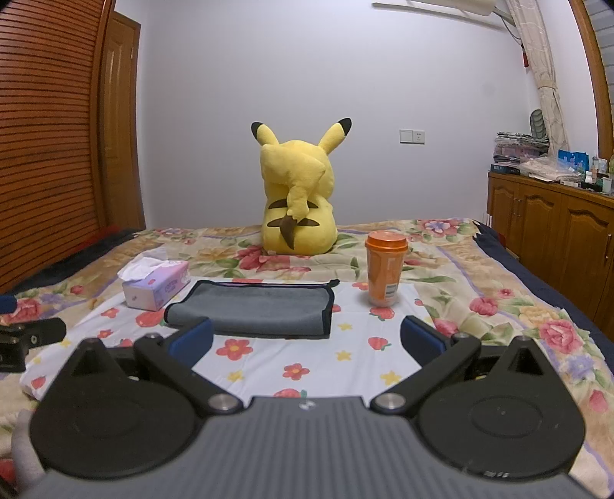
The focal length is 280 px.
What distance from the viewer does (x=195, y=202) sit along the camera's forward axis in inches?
75.76

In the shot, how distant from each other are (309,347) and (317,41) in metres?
1.884

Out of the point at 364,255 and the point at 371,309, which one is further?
the point at 364,255

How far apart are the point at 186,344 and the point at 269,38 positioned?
2.055 meters

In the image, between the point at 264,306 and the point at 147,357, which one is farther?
the point at 264,306

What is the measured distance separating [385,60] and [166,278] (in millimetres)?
1825

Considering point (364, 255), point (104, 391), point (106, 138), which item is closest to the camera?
point (104, 391)

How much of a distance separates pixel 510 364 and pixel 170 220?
2232 mm

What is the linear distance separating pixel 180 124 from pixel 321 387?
2.002 meters

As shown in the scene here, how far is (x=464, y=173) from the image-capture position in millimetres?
1706

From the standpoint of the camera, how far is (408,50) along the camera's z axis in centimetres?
147.6

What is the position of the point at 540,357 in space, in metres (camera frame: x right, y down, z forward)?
(0.074, 0.034, 0.063)

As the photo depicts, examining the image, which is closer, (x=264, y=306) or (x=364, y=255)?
(x=264, y=306)

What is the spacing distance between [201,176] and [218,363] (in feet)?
5.722

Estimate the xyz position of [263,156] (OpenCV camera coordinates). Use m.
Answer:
(-0.133, -0.283, 0.816)

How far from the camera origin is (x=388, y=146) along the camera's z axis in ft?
5.622

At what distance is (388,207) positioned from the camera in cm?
184.0

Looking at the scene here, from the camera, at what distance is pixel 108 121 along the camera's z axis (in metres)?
1.407

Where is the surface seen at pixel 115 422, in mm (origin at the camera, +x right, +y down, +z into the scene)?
(-40, 35, 41)

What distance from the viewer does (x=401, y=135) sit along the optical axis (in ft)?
5.510

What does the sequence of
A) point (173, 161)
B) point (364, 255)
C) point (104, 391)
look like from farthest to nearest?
1. point (173, 161)
2. point (364, 255)
3. point (104, 391)

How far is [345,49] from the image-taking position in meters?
1.520

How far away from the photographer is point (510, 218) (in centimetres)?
144.8
